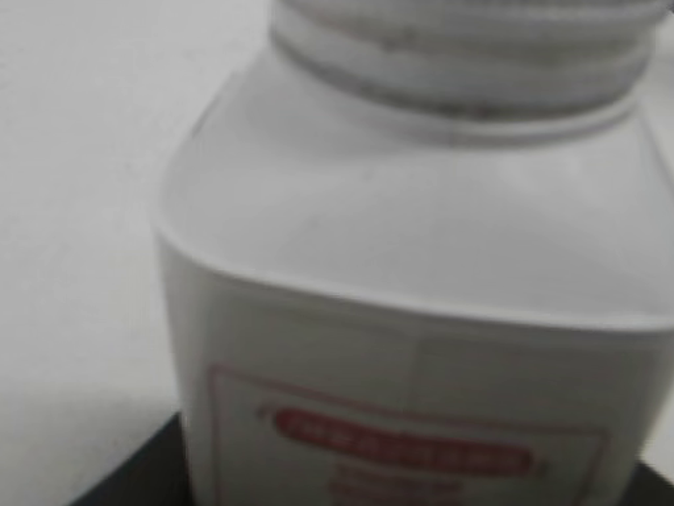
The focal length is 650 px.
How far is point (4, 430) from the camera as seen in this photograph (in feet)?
0.428

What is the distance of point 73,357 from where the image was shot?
0.486 feet

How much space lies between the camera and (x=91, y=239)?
0.185 m

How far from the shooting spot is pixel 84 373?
14.5cm

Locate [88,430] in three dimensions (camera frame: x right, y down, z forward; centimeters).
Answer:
(-4.9, 3.5, 13.3)

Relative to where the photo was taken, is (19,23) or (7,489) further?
(19,23)

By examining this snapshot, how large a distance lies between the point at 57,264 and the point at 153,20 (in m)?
0.198

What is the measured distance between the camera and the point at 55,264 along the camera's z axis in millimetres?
174

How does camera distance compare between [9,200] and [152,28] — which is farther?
[152,28]

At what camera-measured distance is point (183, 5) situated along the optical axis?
0.353 meters

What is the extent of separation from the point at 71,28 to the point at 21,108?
0.085 metres

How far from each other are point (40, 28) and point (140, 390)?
22.8 cm

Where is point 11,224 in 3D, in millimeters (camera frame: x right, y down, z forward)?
(-91, -8, 186)

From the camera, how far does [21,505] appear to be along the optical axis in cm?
11.8

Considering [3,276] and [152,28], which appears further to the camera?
[152,28]

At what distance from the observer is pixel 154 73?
280 mm

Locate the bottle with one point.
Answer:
[427, 222]
